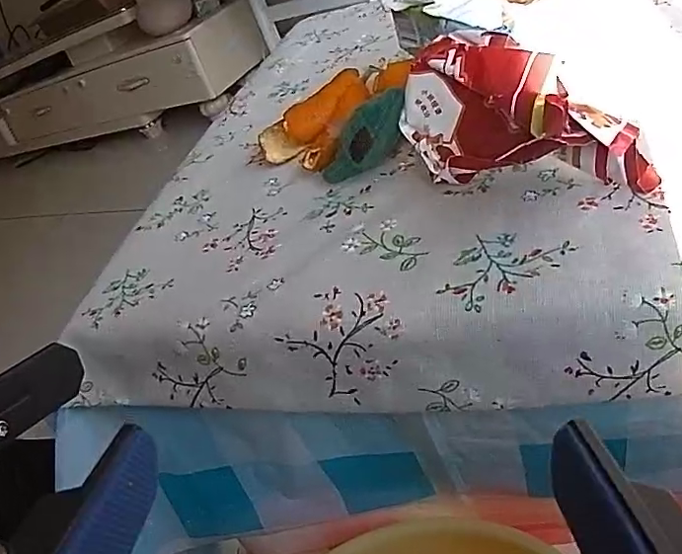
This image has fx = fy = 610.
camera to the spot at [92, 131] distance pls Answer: Approx. 192.4 cm
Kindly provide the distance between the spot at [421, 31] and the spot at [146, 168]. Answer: Approx. 144.5 cm
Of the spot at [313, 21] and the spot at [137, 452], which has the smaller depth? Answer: The spot at [137, 452]
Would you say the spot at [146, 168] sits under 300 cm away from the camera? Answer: Yes
